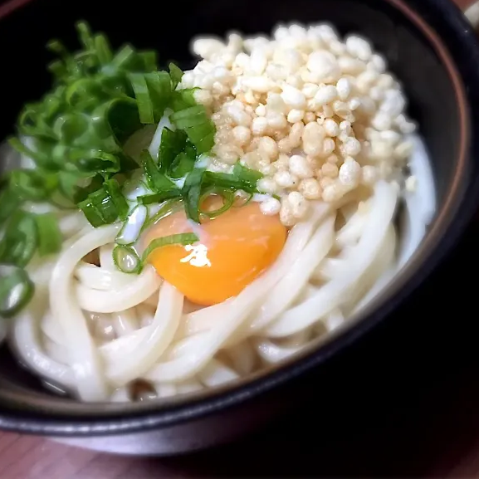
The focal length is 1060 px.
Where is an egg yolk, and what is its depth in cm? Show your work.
Position in the image: (217, 252)
Opposite edges: (154, 267), (285, 234)
Span in the image = √((285 - 154)² + (267 - 234)²) = 135 px
True span ≈ 3.8 cm
Depth = focal length × true span / span in the image = 1060 × 3.8 / 135 = 29.8 cm
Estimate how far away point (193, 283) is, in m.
0.299
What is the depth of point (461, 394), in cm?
31.7
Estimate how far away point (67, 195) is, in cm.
30.4
